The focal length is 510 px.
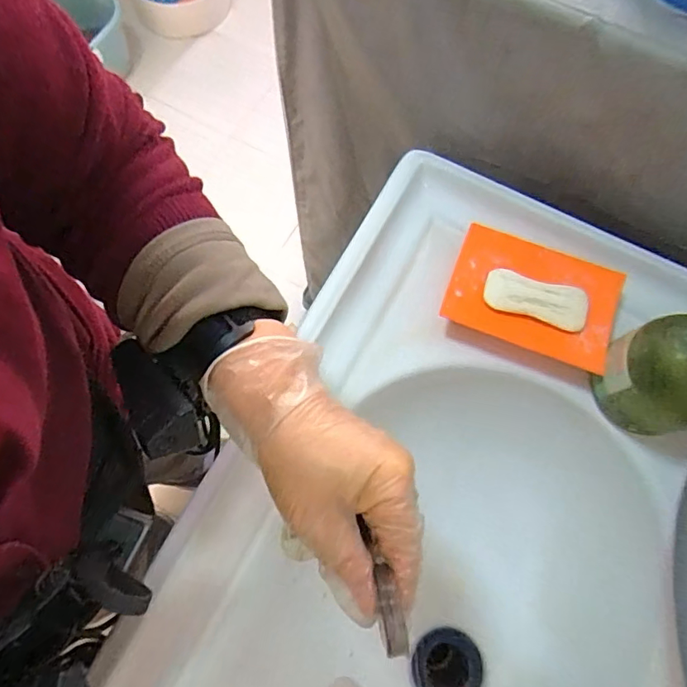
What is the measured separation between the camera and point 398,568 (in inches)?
9.78

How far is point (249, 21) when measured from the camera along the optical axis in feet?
4.919

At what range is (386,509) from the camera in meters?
0.246

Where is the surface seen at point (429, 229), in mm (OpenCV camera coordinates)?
(83, -110, 490)

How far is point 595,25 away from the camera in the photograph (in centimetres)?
35.4

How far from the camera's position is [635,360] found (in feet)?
1.280

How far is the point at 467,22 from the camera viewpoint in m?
0.400

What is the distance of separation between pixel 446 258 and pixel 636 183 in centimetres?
17.8

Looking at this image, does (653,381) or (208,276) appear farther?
(653,381)

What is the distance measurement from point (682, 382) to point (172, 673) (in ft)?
1.349

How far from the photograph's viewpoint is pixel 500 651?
49.1 centimetres

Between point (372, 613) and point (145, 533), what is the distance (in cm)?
18.3

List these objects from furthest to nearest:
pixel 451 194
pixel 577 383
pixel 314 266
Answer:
pixel 314 266 > pixel 451 194 > pixel 577 383

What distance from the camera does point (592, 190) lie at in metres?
0.480

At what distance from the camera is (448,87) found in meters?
0.467

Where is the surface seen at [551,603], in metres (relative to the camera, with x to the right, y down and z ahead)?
(0.191, 0.237, 0.482)

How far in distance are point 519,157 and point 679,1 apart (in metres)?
0.163

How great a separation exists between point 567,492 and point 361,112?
1.461 feet

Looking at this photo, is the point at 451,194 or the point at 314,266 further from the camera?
the point at 314,266

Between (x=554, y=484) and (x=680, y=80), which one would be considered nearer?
(x=680, y=80)

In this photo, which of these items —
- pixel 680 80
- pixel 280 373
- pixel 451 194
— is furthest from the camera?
pixel 451 194

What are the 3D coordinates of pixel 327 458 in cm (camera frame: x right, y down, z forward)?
(-0.8, 5.5, 25.0)

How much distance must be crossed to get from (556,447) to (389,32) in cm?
40.2
